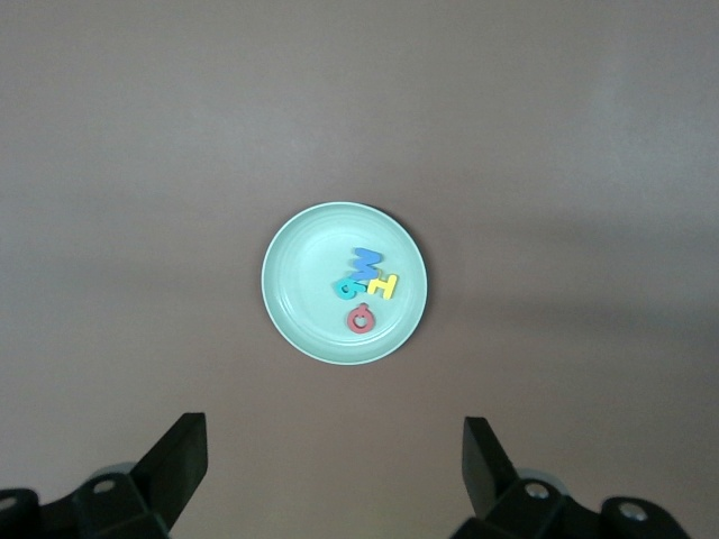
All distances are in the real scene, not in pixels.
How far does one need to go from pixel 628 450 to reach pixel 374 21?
0.60 m

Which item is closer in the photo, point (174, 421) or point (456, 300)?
point (456, 300)

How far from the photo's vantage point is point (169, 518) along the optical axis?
12.0cm

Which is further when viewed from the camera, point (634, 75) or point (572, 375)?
point (572, 375)

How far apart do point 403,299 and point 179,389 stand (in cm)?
33.9

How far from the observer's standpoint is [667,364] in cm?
51.8

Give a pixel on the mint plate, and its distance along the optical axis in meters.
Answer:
(299,305), 0.551 meters

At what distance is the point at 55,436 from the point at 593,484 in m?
0.76

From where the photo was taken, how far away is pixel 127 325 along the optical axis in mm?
592

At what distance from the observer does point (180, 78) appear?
51.6 centimetres

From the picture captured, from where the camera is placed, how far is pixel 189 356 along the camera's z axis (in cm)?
59.1

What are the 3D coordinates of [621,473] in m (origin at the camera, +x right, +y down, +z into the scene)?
(0.331, 0.255, 0.552)

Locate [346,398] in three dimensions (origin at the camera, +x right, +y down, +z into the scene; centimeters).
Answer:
(-2.2, 16.4, 57.6)

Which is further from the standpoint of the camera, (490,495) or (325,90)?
(325,90)

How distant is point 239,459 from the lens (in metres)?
0.61

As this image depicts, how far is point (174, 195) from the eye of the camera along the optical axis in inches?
21.51

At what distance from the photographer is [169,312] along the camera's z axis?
581mm

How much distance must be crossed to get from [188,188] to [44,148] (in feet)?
0.65
